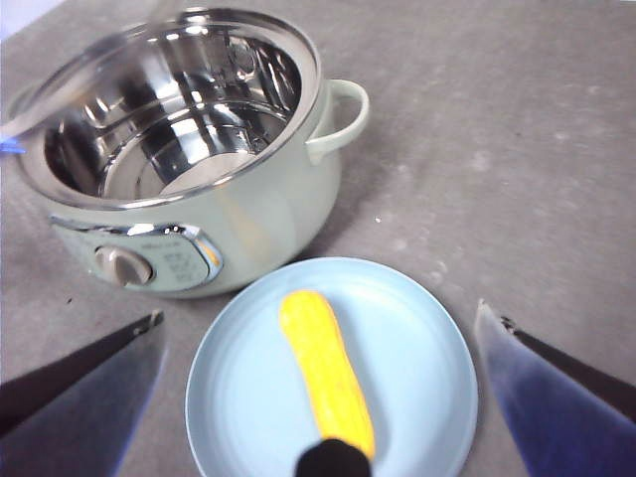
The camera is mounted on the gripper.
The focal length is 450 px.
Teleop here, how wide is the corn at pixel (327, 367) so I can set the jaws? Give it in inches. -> 1.3
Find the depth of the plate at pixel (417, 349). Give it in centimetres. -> 33.5
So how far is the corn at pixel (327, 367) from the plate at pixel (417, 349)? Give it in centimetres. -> 7.6
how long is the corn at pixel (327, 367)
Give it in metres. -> 0.112
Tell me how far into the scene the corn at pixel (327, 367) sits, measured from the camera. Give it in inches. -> 11.9
